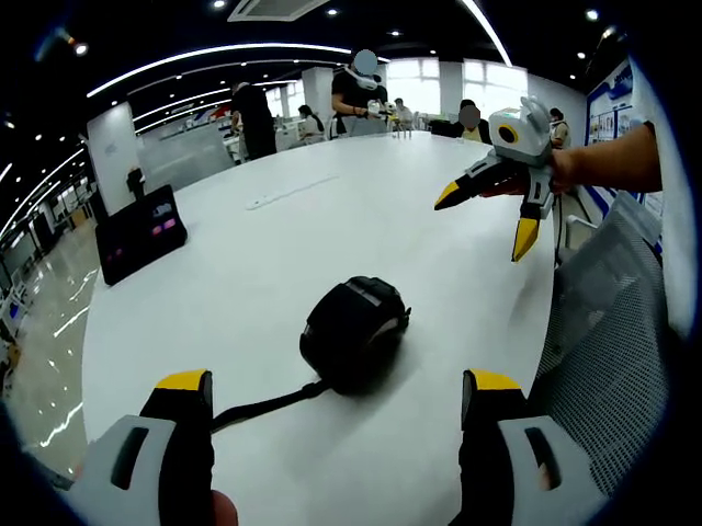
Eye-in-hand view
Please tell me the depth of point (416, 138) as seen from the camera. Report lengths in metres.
1.264 meters.
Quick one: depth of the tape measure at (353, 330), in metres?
0.140 meters.
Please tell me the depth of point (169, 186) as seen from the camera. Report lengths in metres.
0.387 meters.
